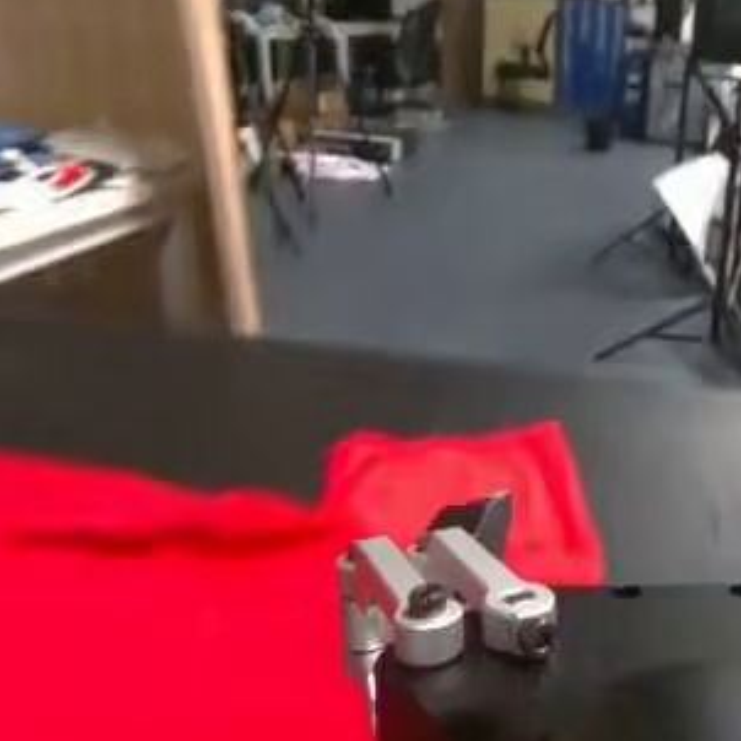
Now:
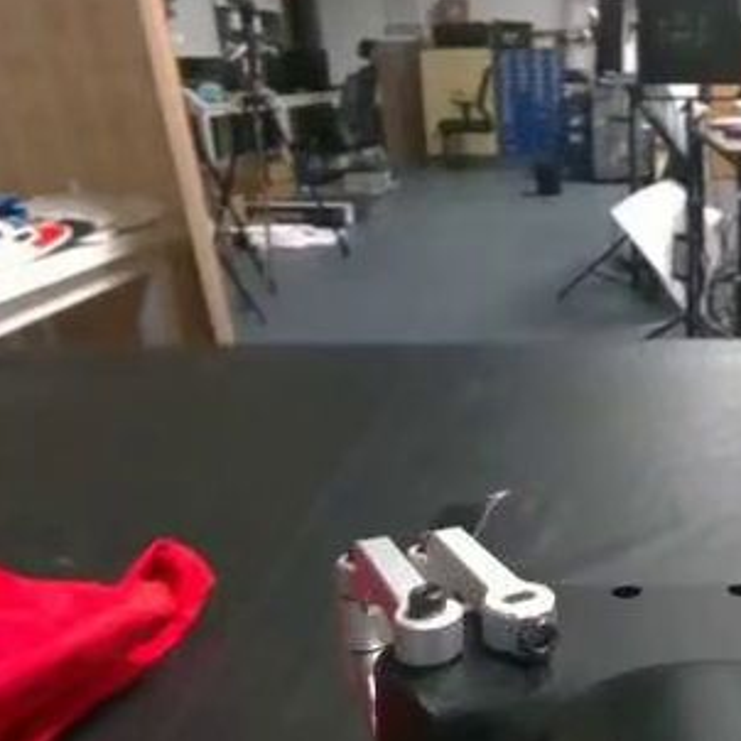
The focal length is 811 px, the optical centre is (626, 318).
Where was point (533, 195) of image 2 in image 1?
[582, 150]
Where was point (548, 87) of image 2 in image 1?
[610, 39]
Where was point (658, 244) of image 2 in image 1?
[696, 222]
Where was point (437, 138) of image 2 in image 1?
[494, 80]
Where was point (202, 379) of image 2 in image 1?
[179, 373]
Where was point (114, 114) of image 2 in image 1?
[154, 48]
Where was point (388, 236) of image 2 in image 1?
[433, 179]
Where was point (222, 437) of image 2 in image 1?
[181, 451]
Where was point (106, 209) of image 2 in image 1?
[133, 151]
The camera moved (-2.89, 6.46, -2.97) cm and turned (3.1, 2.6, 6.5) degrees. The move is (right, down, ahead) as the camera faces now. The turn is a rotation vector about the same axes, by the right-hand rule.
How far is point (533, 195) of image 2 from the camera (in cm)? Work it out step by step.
In image 1: (582, 150)
Lens distortion: small
With the camera's turn undone = (582, 150) rotated by (-3.1, -2.6, -6.5) degrees = (529, 203)
Disparity in y = 203 − 195 = 8 px, too small to triangulate
Depth ≈ 604.4 cm
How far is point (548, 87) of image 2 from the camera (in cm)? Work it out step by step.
In image 1: (610, 39)
Lens distortion: small
With the camera's turn undone = (610, 39) rotated by (-3.1, -2.6, -6.5) degrees = (545, 92)
Disparity in y = 92 − 87 = 5 px, too small to triangulate
Depth ≈ 762.5 cm
